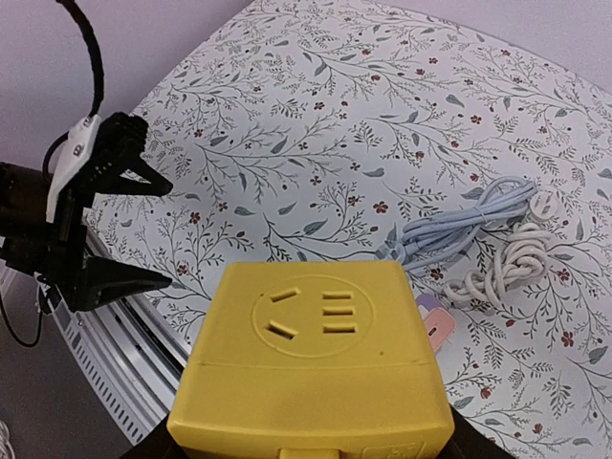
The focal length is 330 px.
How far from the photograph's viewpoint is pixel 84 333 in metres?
0.413

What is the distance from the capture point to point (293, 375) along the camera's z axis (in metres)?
0.065

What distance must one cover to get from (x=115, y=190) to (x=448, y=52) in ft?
1.771

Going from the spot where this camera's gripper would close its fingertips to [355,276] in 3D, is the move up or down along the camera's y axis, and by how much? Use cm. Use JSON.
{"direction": "up", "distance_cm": 3.8}

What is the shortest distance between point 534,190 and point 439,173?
0.403 feet

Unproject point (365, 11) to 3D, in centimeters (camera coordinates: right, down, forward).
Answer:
(12.0, -44.3, 56.4)

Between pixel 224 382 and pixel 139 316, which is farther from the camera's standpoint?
pixel 139 316

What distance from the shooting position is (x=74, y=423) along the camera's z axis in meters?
0.356

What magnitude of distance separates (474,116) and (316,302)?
0.440 meters

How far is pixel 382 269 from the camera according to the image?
0.100 meters

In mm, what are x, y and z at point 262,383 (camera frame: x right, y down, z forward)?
(-9, 33, 63)

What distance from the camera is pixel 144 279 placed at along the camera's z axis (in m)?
0.222

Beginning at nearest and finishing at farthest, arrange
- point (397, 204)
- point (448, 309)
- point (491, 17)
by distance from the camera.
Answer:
point (448, 309), point (397, 204), point (491, 17)

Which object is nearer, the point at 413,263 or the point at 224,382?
the point at 224,382

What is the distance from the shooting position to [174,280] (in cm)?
41.4

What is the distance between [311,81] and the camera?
19.86 inches

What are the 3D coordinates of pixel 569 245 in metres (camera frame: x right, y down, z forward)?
(0.319, 0.021, 0.309)

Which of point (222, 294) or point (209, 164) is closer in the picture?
point (222, 294)

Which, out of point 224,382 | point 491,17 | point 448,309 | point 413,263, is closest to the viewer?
point 224,382

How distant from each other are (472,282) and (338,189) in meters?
0.198

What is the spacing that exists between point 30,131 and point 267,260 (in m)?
0.571

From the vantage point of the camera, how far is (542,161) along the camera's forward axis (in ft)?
1.176

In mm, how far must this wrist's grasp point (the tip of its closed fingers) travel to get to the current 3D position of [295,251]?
300

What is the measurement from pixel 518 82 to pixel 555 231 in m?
0.261

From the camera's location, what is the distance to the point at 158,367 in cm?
36.9

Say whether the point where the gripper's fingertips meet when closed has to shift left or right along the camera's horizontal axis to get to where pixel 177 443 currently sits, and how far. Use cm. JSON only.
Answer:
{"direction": "left", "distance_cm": 2.9}

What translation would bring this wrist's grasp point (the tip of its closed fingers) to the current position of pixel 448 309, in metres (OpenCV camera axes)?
(0.151, 0.035, 0.229)
